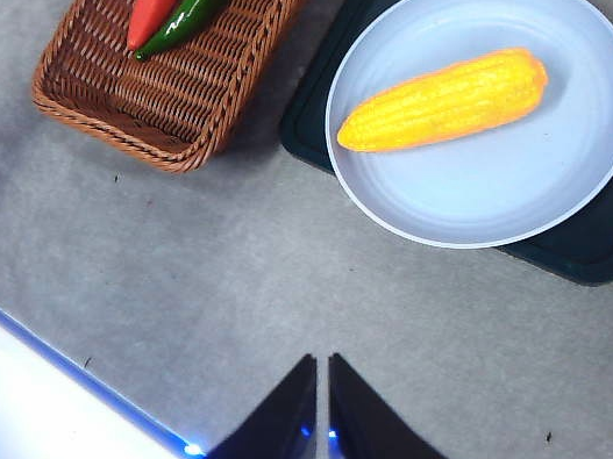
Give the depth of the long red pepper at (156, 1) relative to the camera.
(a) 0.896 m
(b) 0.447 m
b
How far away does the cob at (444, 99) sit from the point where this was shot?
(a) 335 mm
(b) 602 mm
a
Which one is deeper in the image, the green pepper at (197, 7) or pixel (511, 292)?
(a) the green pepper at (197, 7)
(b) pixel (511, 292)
a
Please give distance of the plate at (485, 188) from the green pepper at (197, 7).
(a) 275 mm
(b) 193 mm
a
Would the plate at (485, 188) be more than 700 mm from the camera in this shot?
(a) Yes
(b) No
b
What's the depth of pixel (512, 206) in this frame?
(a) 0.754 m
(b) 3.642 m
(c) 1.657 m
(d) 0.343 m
d
